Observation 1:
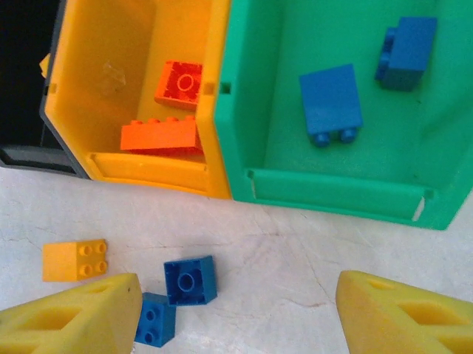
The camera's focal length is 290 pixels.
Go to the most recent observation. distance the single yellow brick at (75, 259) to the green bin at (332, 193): 0.205 meters
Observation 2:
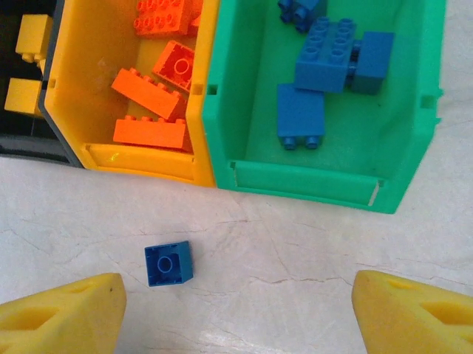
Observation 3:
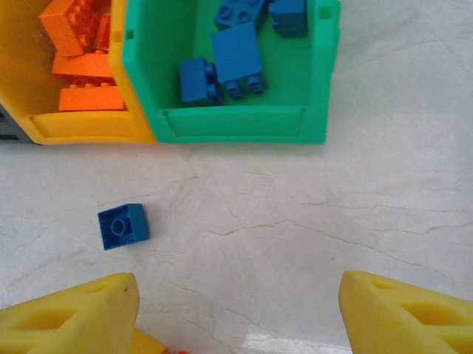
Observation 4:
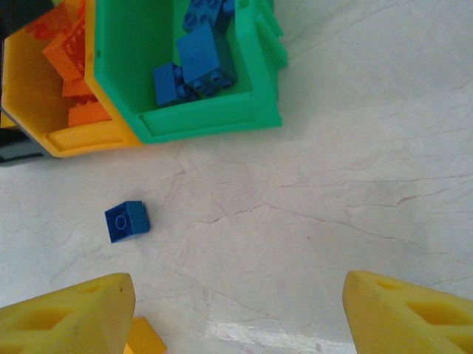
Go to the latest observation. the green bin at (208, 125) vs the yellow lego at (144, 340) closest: the green bin
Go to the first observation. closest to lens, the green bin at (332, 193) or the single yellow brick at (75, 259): the green bin
